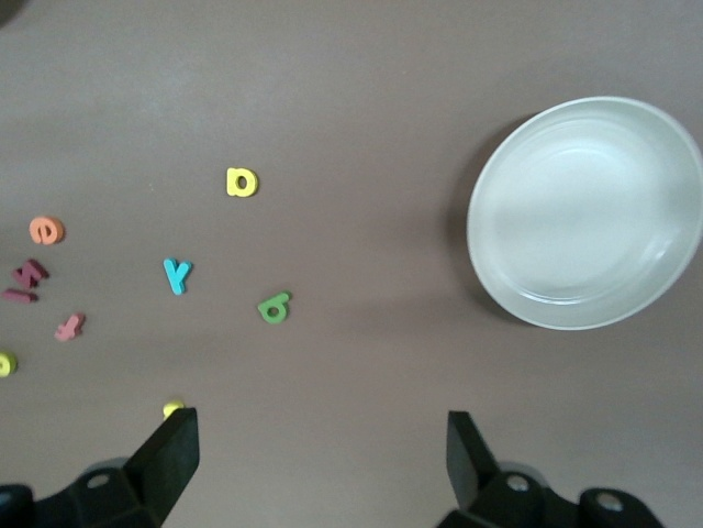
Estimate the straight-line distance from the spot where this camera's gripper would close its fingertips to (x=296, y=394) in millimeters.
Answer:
287

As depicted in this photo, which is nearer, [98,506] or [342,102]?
[98,506]

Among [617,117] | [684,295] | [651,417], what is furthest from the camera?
[651,417]

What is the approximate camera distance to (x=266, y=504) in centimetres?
47.7

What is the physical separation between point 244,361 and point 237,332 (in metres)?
0.032

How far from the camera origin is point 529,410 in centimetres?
43.4

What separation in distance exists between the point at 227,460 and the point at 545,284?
0.377 m

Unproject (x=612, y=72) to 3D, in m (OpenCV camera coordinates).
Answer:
(0.212, -0.159, 0.346)

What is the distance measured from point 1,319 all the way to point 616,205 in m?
0.596

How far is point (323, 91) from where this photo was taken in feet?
1.168

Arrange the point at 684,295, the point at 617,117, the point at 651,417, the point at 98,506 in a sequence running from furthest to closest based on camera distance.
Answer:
1. the point at 651,417
2. the point at 684,295
3. the point at 617,117
4. the point at 98,506

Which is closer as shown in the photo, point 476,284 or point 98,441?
point 476,284

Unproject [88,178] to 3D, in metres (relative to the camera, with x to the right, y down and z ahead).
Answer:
(-0.241, -0.079, 0.381)

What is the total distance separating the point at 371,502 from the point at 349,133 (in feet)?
1.289

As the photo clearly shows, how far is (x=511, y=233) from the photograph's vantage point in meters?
0.379

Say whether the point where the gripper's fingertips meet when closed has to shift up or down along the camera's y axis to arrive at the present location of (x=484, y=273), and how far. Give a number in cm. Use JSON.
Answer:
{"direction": "up", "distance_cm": 5.3}

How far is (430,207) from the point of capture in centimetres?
38.0

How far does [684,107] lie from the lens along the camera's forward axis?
1.153ft

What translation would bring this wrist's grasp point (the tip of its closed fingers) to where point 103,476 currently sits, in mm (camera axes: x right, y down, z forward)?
(-53, -6, -56)

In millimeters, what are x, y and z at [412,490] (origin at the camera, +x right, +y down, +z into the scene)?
(64, 247, 466)

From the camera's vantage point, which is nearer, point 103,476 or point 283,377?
point 103,476

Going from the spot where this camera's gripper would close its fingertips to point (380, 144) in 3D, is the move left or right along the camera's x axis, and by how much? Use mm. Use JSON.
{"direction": "right", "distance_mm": 33}

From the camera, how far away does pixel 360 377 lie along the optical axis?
430mm

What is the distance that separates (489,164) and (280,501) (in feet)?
1.370

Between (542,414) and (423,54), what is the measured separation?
36.4cm

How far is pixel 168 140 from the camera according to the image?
14.59 inches

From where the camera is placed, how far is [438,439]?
0.447 m
